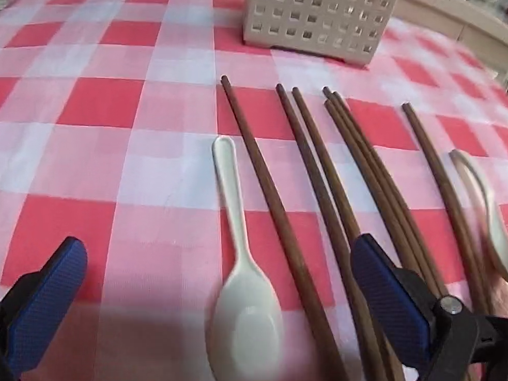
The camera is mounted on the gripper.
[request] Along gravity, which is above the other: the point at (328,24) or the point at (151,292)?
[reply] the point at (328,24)
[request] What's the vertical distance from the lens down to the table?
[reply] 0.145 m
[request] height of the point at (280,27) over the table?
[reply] 0.026 m
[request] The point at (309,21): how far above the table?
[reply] 0.038 m
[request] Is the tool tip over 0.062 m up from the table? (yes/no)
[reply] no
